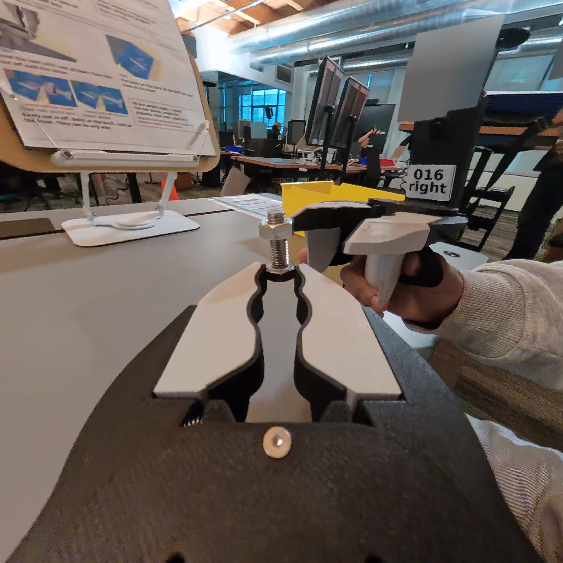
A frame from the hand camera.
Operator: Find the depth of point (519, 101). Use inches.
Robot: 45.1 inches
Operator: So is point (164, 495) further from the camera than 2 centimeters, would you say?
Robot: yes
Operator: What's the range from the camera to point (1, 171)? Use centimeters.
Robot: 129.2 centimeters
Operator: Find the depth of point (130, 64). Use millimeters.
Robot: 380 millimeters
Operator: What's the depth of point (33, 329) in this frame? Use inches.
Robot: 9.2 inches
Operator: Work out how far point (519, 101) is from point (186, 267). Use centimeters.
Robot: 173.9 centimeters
